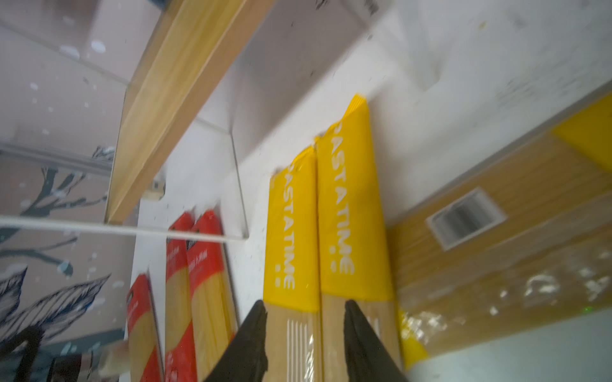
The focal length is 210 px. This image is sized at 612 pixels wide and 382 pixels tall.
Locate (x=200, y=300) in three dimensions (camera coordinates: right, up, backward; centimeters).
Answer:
(-15.2, -15.4, -31.3)

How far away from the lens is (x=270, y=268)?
241 millimetres

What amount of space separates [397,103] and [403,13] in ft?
0.327

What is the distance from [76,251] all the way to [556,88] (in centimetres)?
96.5

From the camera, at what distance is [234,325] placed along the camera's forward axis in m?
0.284

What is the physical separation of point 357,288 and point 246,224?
21.2cm

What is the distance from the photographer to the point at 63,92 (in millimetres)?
522

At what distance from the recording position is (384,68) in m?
0.232

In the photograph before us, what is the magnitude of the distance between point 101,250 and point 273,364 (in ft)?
2.390

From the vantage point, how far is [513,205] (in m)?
0.128

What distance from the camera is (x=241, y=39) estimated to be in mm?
115

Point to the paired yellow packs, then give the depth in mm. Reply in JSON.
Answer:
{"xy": [351, 215], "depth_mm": 174}

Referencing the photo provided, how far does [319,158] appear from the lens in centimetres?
22.2

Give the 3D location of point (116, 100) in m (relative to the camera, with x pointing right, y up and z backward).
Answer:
(-0.498, 0.217, -0.567)

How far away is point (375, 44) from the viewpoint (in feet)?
0.809

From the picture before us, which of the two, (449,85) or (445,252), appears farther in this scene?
(449,85)

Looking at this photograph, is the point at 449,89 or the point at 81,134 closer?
the point at 449,89

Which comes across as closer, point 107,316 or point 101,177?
point 107,316
